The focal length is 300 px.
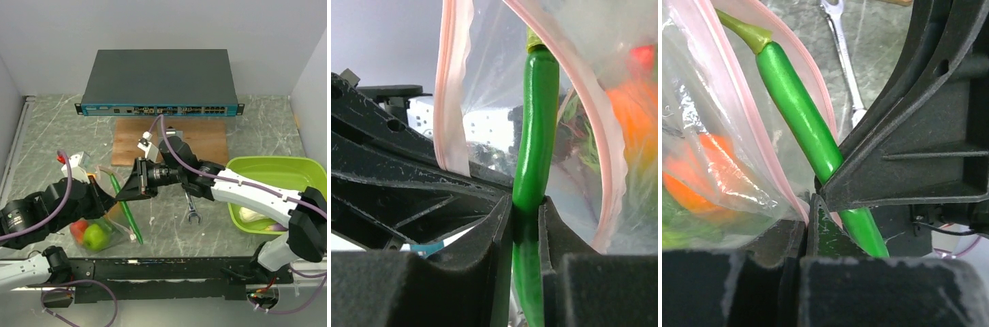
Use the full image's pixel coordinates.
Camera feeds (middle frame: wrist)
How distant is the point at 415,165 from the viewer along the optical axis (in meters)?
0.160

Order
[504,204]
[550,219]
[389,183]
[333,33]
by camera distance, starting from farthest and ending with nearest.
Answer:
[333,33] > [389,183] > [504,204] > [550,219]

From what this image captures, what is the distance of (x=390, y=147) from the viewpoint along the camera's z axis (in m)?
0.164

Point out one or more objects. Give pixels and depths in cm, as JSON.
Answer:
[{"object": "bean", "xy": [534, 135], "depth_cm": 11.6}]

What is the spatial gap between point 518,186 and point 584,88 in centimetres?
4.7

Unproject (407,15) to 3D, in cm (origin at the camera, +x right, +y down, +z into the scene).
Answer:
(-16.0, -27.8, 58.1)

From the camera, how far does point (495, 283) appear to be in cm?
8.3

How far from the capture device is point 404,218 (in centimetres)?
18.2

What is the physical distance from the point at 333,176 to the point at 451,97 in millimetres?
73

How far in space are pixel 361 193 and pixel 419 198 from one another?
3.0cm

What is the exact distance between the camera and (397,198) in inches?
7.17

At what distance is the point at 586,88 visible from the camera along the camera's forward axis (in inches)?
4.22

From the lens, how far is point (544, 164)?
0.119 m

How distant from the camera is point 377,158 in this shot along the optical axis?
15.8 centimetres

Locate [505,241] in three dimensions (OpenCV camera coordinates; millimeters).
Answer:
(4, 27, 103)

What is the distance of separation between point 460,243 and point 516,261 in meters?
0.052

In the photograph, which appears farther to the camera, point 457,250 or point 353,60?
point 353,60

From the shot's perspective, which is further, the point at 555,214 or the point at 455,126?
the point at 455,126
